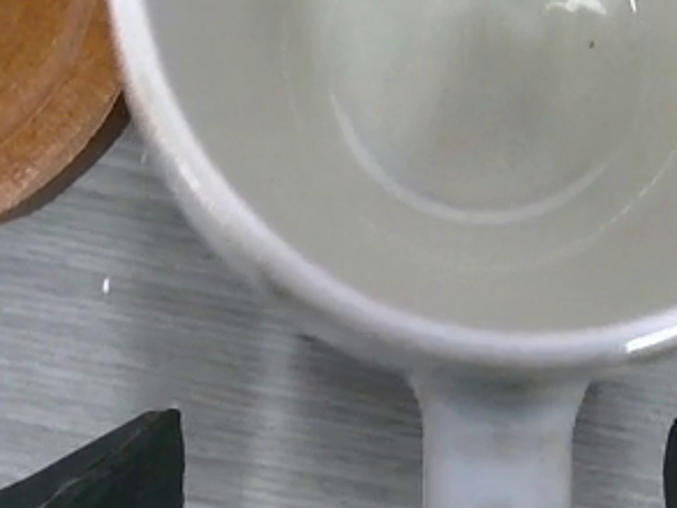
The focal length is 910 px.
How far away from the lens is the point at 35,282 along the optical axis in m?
0.189

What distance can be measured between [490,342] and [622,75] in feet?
0.303

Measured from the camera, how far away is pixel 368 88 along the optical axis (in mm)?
169

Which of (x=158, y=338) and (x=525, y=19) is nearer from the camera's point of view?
(x=525, y=19)

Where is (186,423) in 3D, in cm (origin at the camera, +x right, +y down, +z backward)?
(-3.1, 3.5, -18.8)

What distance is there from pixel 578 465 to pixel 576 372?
10.2 cm

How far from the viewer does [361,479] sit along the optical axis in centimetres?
18.5

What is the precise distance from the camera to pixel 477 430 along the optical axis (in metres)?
0.097

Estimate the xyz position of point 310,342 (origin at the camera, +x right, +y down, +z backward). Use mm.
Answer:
(-5, 18, -184)

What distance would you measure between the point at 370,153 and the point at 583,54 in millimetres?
43

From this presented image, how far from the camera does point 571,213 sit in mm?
157

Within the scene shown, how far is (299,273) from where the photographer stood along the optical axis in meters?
0.087

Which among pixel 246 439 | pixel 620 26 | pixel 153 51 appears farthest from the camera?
pixel 246 439

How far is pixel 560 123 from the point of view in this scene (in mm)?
166

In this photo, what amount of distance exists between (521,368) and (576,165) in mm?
88

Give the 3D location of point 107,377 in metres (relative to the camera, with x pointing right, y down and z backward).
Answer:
(-0.047, 0.025, -0.189)

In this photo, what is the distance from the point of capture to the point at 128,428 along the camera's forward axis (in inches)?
5.49

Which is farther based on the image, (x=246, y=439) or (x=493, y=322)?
(x=246, y=439)

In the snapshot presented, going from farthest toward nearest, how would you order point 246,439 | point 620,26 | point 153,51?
1. point 246,439
2. point 620,26
3. point 153,51

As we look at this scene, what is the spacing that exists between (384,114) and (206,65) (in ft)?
0.237

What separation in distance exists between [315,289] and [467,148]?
90 millimetres

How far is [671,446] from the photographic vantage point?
0.465 ft

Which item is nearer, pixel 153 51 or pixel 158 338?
pixel 153 51
